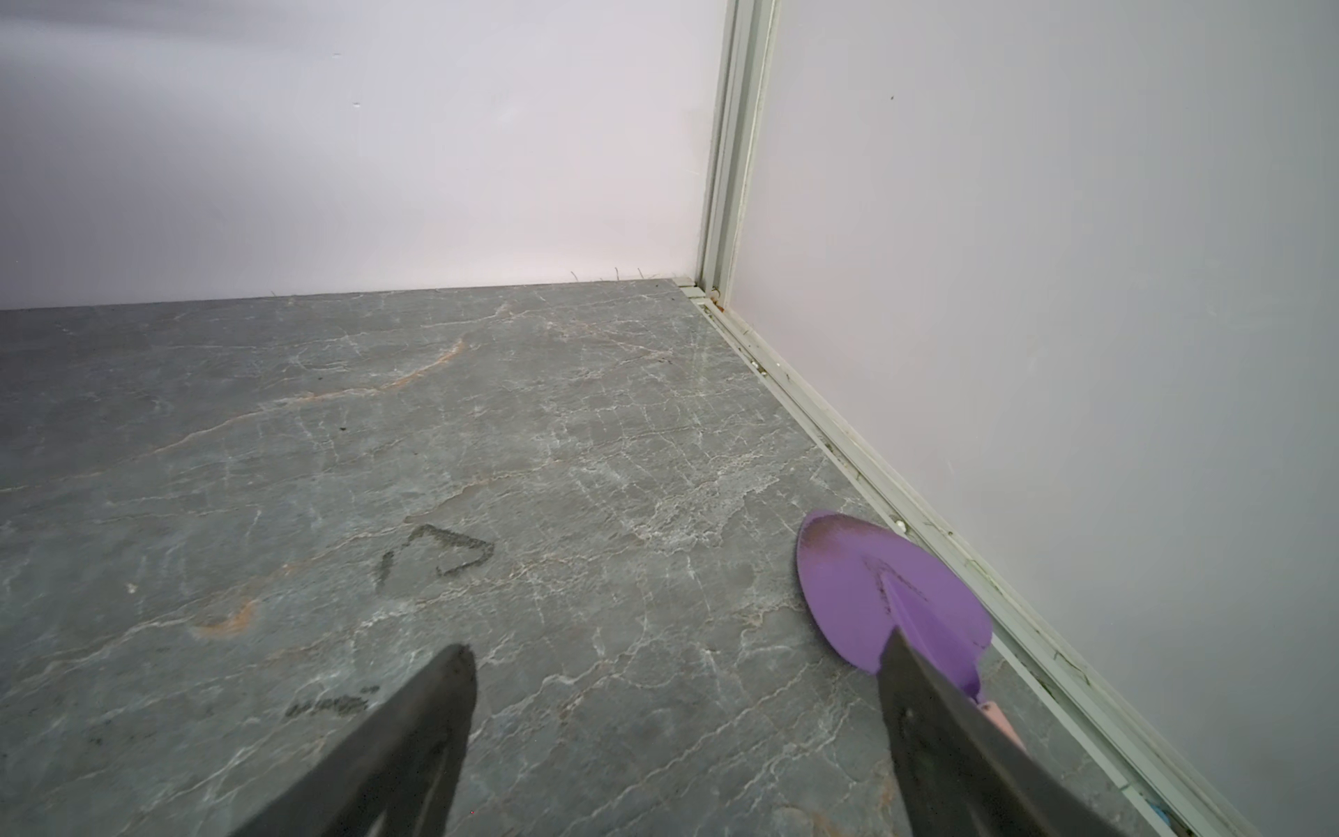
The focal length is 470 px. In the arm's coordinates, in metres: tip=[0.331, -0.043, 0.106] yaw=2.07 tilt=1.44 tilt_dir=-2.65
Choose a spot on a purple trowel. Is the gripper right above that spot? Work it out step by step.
Purple trowel: at (882, 588)
Where the gripper would land: below the picture
Error right in the picture ≈ 0.100 m
Error up in the picture ≈ 0.079 m
Picture right, in the arm's axes = (cos(yaw), sin(yaw)) = (cos(2.07), sin(2.07)) = (-0.479, 0.878)
Picture up, in the arm's axes = (-sin(yaw), cos(yaw)) = (-0.878, -0.479)
Move = error right × picture right + error up × picture up = 0.100 × (-0.479, 0.878) + 0.079 × (-0.878, -0.479) = (-0.117, 0.050) m
Goal = tip + move = (0.331, -0.043) + (-0.117, 0.050) = (0.214, 0.007) m
Distance to move = √((-0.117)² + 0.050²) = 0.127 m
Lined up (within 0.02 m)? 0.127 ≥ 0.02, so no
